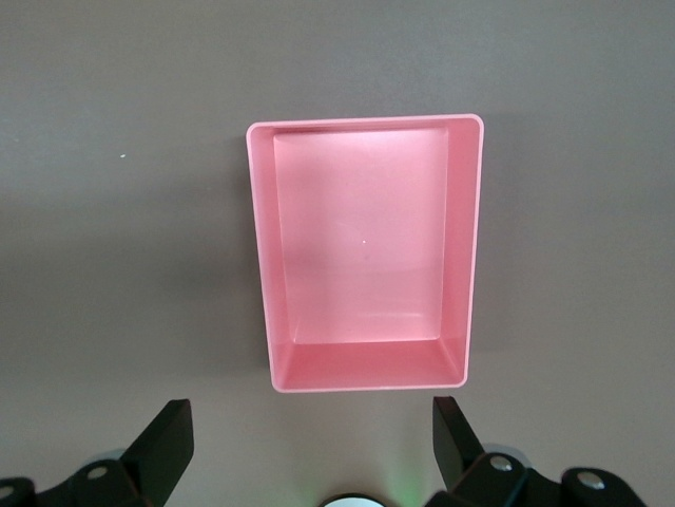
wrist-cam fingertip alignment to the pink bin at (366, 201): Right by 49 millimetres and up by 86 millimetres
the pink bin camera depth: 532 millimetres
